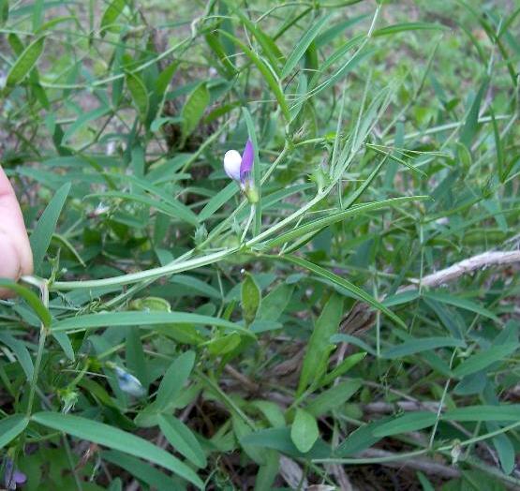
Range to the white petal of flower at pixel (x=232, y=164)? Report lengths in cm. 34.9
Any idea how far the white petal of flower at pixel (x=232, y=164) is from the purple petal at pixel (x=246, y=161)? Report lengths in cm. 1.0
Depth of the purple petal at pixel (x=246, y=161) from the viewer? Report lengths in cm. 34.1
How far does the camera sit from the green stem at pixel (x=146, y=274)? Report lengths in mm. 324
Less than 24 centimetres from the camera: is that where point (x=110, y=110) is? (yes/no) no
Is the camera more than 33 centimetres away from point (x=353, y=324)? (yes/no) yes
